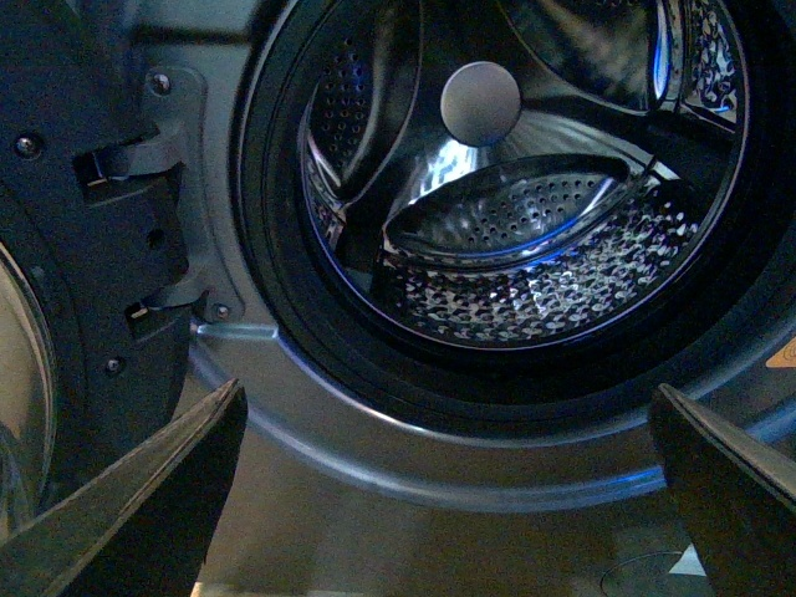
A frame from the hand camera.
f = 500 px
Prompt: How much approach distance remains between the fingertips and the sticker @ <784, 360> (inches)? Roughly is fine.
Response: Approximately 8 in.

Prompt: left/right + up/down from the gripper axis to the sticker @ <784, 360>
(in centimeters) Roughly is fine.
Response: The in-plane displacement from the gripper axis to the sticker @ <784, 360> amounts to 27 cm to the right and 14 cm down.

